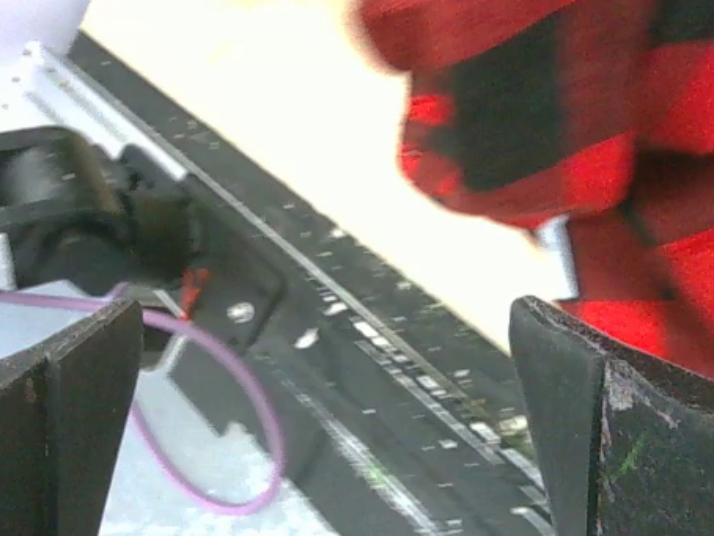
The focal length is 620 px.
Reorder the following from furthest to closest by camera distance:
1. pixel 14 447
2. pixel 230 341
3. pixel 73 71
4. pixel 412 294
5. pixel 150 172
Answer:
1. pixel 73 71
2. pixel 150 172
3. pixel 230 341
4. pixel 412 294
5. pixel 14 447

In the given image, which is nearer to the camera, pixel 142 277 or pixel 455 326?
pixel 455 326

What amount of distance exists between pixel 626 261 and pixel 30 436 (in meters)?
0.232

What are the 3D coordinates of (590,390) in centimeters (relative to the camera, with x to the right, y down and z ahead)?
(3.9, 2.1, 10.6)

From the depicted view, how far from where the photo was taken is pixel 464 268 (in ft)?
1.129

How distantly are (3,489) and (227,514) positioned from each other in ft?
1.152

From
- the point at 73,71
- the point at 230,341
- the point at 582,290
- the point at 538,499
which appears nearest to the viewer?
the point at 582,290

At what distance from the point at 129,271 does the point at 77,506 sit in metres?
0.286

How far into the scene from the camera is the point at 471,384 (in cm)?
33.7

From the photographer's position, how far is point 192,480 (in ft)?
1.403

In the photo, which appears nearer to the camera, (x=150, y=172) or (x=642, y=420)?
(x=642, y=420)

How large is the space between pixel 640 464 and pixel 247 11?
434 millimetres

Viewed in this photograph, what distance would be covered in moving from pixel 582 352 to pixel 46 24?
619 millimetres

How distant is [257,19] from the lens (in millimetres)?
440

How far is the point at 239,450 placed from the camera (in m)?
0.408

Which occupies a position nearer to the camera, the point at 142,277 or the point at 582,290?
the point at 582,290

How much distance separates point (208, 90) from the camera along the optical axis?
0.462 meters

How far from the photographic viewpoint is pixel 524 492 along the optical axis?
1.036 feet

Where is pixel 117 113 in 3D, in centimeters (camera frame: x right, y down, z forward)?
(-20.4, -13.1, 51.1)

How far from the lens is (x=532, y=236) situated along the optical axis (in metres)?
0.324

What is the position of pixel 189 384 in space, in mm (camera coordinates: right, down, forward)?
(-119, 82, 436)

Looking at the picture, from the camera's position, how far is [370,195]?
37.9cm

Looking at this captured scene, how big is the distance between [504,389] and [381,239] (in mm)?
111
